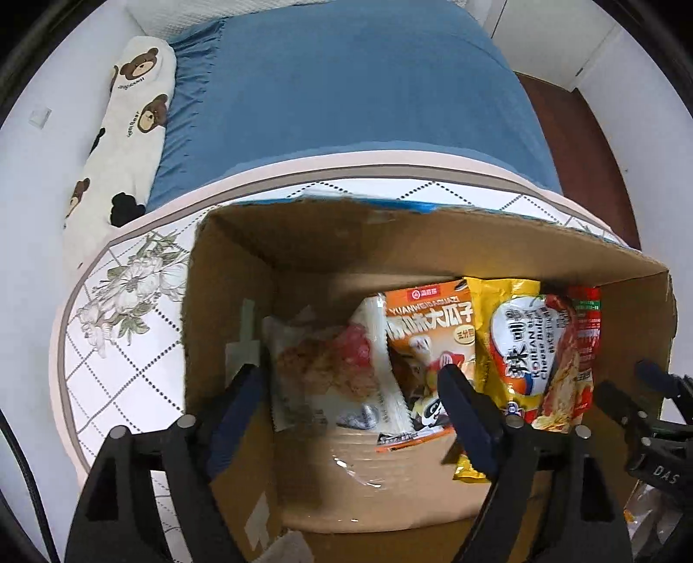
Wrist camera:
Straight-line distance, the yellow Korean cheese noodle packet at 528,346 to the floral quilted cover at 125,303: 32.9 centimeters.
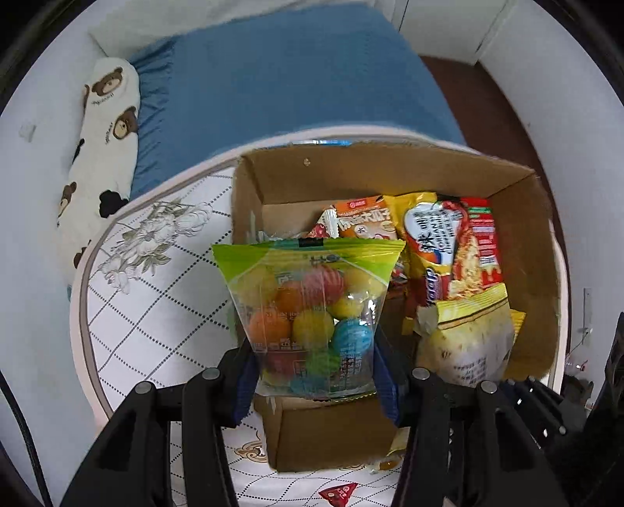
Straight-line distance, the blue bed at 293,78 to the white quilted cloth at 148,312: 77.2 centimeters.
